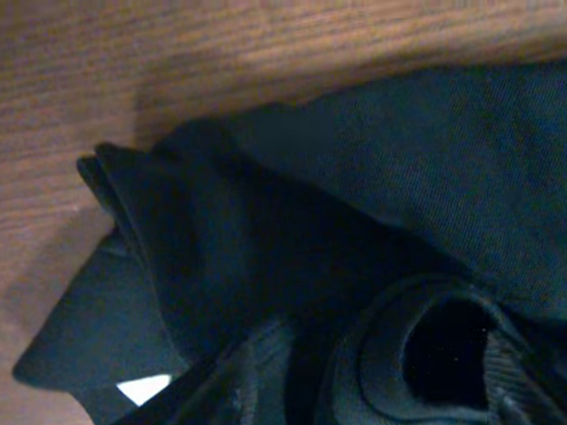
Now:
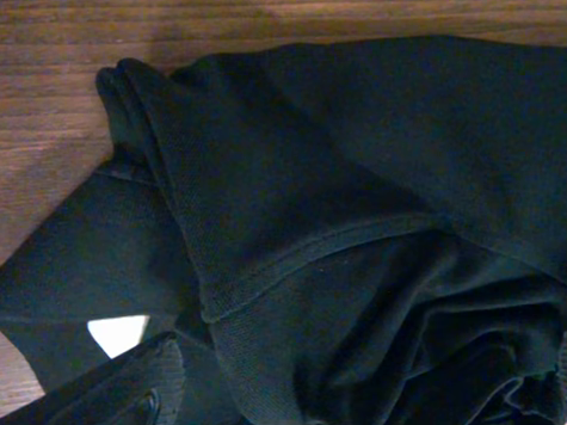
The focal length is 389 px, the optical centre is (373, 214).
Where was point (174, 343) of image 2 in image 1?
on the gripper
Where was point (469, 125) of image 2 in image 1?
[459, 164]
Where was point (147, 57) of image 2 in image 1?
[120, 129]
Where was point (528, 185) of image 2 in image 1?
[539, 228]
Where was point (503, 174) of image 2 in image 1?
[506, 218]
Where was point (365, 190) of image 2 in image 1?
[341, 251]
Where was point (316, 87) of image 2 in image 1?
[279, 143]
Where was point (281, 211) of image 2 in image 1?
[249, 285]
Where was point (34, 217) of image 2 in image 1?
[56, 284]
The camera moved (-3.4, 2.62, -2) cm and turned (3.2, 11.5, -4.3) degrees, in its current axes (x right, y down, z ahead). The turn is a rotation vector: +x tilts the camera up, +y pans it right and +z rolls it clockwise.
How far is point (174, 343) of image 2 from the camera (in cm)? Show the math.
Same point in image 1: it moves with the camera, so can't triangulate
Estimated depth ≈ 9.3 cm
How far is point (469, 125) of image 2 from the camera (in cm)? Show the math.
Same point in image 1: (459, 164)
Lens distortion: small
With the camera's turn undone = (459, 164) rotated by (-3.2, -11.5, 4.3) degrees = (382, 190)
Shift in x = 382 - 469 = -87 px
Pixels from centre = 382 - 373 = 9 px
Depth = (focal length × move right - pixels from centre × move ahead) / shift = (389 × (-3.4) - 9 × (-2)) / (-87) = (-1322.6 - (-18)) / (-87) = -1304.6 / (-87) = 15.0 cm
